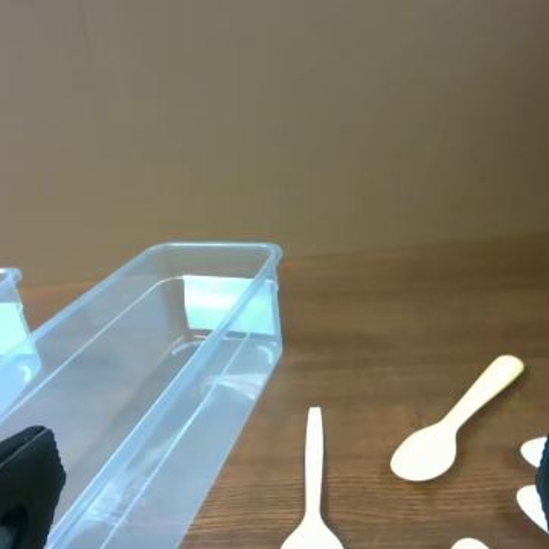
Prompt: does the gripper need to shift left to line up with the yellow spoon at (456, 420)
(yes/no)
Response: No.

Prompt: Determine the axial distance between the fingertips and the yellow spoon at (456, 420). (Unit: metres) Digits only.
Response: 0.191

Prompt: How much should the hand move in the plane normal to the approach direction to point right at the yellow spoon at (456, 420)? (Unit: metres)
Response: 0.105 to the right, 0.158 down

